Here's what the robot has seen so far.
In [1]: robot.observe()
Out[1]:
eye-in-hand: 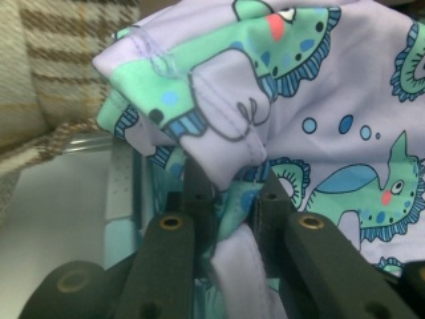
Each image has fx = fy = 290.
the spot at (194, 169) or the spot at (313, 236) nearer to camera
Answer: The spot at (313, 236).
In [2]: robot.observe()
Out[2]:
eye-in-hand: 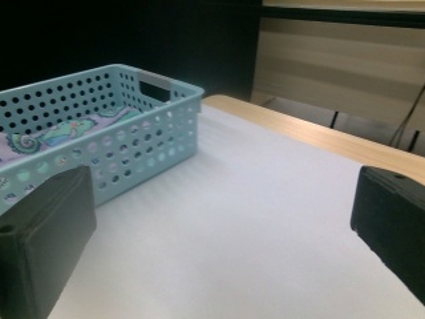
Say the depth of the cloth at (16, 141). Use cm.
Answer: About 33.4 centimeters.
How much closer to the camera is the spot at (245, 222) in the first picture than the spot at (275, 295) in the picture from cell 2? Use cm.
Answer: 12.6 centimeters.
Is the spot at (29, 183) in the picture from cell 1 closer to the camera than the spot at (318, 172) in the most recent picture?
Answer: Yes.
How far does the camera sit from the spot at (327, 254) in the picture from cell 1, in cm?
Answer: About 6.2 centimeters.
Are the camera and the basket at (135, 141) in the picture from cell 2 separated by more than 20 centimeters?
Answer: Yes.
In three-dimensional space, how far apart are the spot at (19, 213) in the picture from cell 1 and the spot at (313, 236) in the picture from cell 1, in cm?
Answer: About 21.5 centimeters.
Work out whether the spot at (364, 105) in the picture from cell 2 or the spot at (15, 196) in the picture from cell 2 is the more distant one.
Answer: The spot at (364, 105) in the picture from cell 2.
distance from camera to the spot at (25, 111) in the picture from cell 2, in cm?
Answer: About 38.4 centimeters.
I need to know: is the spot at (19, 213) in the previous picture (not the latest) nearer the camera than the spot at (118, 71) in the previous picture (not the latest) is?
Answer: No.
